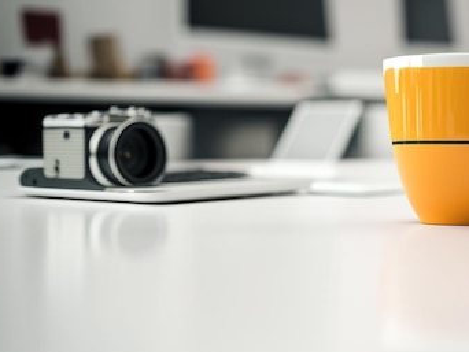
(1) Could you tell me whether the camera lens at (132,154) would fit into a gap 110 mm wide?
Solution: yes
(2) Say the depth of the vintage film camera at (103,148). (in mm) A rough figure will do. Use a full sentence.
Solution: The vintage film camera at (103,148) has a depth from the camera of 891 mm.
